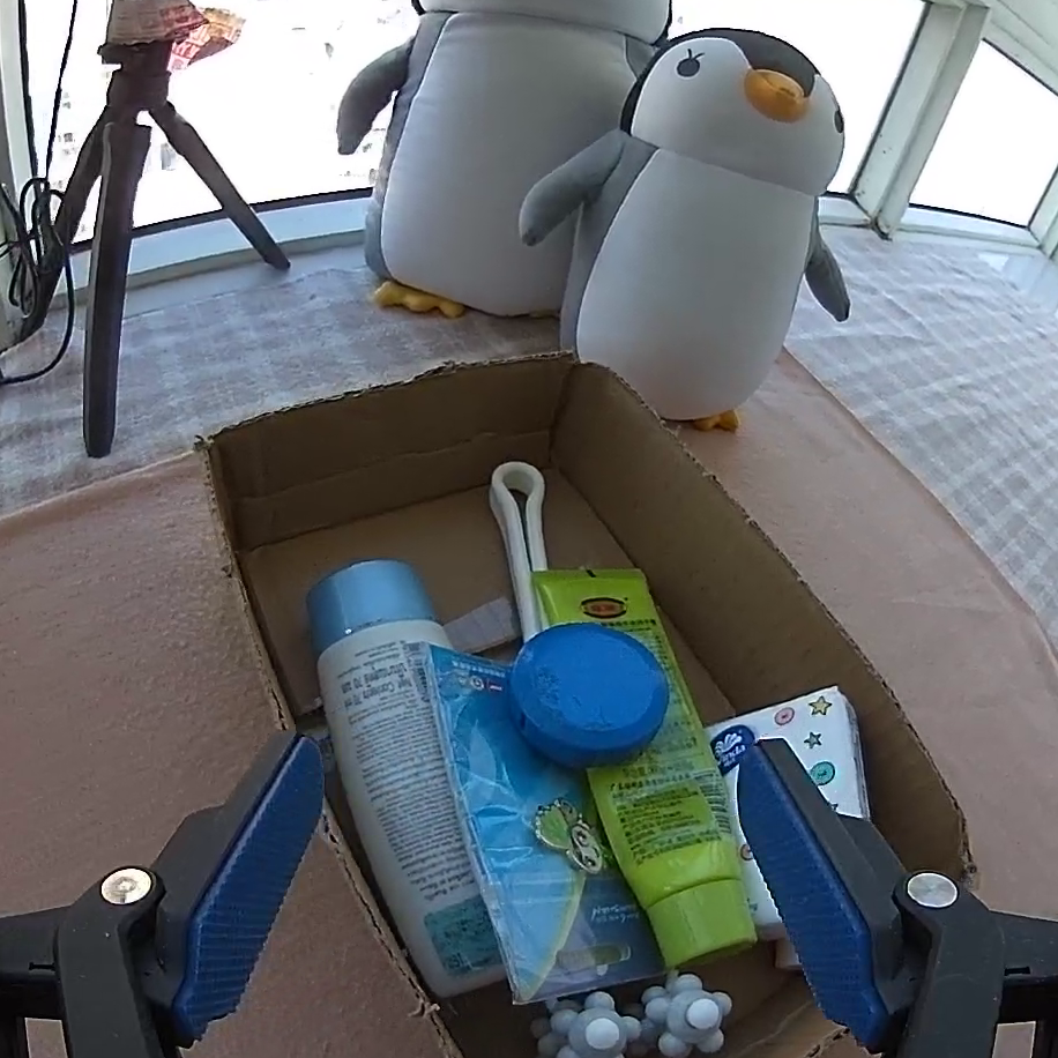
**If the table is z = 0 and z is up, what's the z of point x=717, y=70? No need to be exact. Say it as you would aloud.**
Nineteen centimetres.

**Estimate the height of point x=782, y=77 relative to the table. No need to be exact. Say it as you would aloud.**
Twenty centimetres.

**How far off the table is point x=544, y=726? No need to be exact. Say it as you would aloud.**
Five centimetres.

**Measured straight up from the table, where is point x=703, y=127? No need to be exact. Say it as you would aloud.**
Sixteen centimetres.

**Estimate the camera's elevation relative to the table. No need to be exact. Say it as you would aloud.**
Twenty-three centimetres.

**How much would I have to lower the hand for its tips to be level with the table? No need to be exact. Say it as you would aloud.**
Eleven centimetres.

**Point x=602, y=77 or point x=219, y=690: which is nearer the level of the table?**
Point x=219, y=690.

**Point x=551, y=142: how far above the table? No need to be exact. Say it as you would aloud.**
Twelve centimetres.

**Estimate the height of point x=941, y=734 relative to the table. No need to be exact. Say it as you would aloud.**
Zero centimetres.

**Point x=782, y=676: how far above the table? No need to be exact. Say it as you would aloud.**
Three centimetres.

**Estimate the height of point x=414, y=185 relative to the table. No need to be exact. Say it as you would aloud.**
Eight centimetres.

